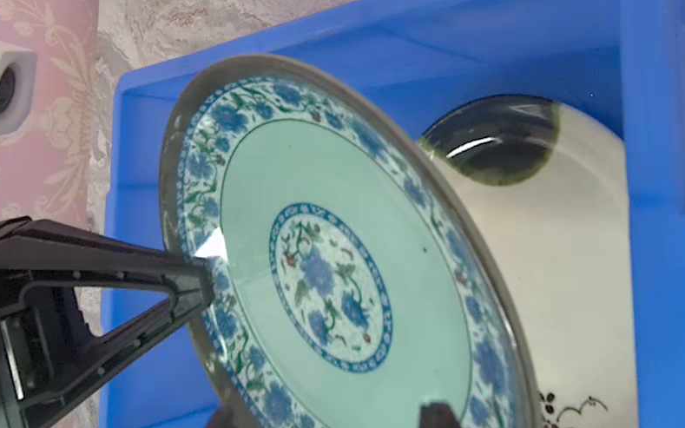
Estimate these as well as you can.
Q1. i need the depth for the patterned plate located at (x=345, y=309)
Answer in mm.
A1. Approx. 196 mm.

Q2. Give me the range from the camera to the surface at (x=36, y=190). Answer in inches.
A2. Approx. 29.0 in.

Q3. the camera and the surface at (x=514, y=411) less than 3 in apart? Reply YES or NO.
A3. NO.

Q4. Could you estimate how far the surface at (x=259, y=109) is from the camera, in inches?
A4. Approx. 7.0 in.

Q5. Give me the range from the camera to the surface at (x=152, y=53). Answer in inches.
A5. Approx. 22.9 in.

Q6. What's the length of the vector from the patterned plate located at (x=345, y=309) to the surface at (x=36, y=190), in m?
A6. Approx. 0.671 m.

